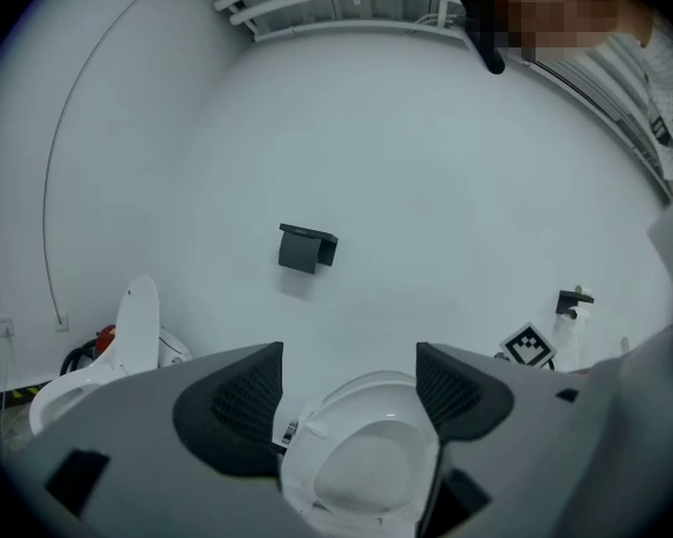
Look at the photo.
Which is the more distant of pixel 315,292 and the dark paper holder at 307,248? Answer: Pixel 315,292 is further away.
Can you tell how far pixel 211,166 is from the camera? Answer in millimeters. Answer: About 735 millimeters.
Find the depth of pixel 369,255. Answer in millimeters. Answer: Approximately 589 millimeters.
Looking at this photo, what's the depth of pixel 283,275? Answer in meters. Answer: Its depth is about 0.649 meters.
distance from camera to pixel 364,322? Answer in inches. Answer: The camera is 23.4 inches from pixel 364,322.
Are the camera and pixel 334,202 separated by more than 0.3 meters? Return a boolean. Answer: True
